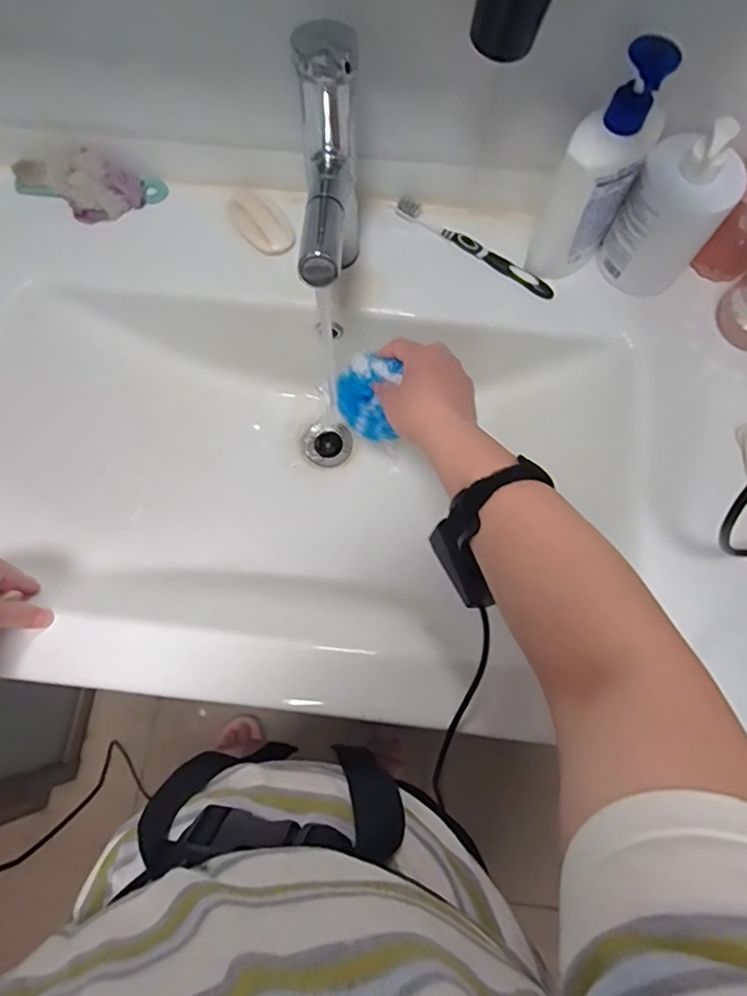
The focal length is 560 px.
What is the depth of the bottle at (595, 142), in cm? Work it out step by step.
Edges: (670, 38), (537, 277)
True span parallel to the image plane ≈ 23.0 cm
Span in pixels = √((670 - 537)² + (277 - 38)²) = 274 px
Distance from the camera = focal length · true span / span in pixels = 560 · 23.0 / 274 = 47.0 cm
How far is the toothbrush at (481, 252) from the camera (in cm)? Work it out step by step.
Edges: (397, 202), (552, 298)
True span parallel to the image plane ≈ 18.5 cm
Span in pixels = √((552 - 397)² + (298 - 202)²) = 182 px
Distance from the camera = focal length · true span / span in pixels = 560 · 18.5 / 182 = 56.9 cm
